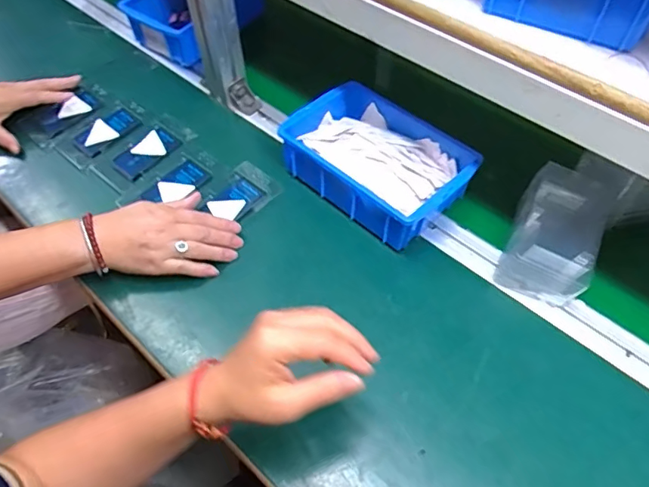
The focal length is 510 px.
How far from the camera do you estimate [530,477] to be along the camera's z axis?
0.44 metres

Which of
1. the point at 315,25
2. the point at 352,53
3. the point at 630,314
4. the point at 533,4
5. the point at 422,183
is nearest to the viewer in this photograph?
the point at 533,4

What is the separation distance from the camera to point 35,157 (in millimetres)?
674

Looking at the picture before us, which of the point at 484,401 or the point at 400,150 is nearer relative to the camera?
the point at 484,401

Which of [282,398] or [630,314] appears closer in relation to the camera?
[282,398]

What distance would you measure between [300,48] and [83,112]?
0.43 meters

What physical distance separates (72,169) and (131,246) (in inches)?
8.18

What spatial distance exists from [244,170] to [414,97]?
1.492 feet

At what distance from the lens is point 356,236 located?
0.58m

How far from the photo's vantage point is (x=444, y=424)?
0.47m

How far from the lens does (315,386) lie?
36.5 centimetres

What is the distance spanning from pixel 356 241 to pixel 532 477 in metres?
0.28

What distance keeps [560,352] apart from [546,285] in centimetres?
6.9

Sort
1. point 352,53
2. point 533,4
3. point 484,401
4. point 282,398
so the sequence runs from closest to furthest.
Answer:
point 282,398 < point 533,4 < point 484,401 < point 352,53

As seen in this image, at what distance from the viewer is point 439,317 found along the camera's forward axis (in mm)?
529

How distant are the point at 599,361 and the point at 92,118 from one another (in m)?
0.68

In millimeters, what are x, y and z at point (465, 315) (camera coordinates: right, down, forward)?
(143, 74, 531)

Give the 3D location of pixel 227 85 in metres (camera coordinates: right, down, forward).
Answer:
(-0.133, -0.215, 0.690)

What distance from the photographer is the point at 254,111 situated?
713 millimetres

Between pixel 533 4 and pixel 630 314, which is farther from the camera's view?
pixel 630 314

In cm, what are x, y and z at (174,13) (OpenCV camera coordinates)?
(-24.4, -37.3, 82.5)

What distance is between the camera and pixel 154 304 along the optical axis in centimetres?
55.1

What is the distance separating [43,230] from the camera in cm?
51.3
